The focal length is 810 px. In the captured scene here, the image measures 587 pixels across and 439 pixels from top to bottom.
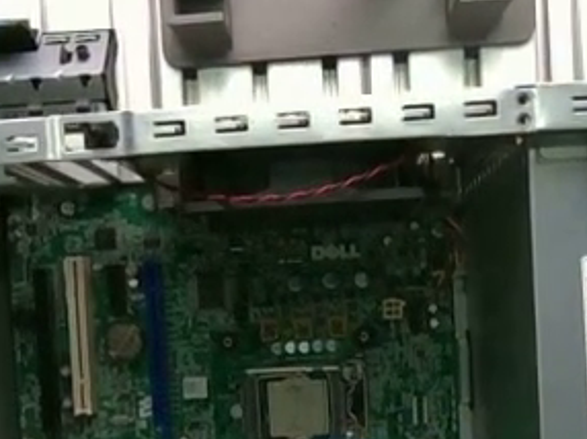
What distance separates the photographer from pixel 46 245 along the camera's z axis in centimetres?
45.0

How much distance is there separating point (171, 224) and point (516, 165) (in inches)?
7.85

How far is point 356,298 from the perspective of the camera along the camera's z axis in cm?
43.9

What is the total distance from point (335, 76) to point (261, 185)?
0.581ft

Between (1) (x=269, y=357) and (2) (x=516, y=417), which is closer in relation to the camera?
(2) (x=516, y=417)

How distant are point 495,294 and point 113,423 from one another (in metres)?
0.217

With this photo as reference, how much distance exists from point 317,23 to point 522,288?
218 millimetres

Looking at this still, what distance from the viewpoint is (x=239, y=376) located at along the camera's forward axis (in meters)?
0.437

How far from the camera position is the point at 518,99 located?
0.956 feet

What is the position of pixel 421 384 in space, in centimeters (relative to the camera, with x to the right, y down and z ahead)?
(7.0, 9.0, 43.3)

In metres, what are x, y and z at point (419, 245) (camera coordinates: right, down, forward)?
(0.068, 0.014, 0.440)

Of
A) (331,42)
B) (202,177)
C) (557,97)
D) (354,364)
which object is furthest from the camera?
(331,42)

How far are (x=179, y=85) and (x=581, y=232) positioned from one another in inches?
10.12

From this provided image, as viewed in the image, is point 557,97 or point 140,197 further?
point 140,197

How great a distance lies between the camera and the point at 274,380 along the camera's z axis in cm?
43.3

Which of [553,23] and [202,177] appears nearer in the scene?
[202,177]

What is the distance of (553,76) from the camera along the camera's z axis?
1.529ft

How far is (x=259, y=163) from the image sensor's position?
0.307m

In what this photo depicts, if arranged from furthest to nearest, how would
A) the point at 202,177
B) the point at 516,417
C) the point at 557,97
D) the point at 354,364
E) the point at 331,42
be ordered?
the point at 331,42 > the point at 354,364 > the point at 516,417 > the point at 202,177 > the point at 557,97

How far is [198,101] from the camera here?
474mm

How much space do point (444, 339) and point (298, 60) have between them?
176 millimetres

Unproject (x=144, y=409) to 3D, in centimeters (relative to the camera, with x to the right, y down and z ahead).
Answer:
(-8.2, 10.4, 43.8)

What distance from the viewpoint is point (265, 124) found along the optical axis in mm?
293
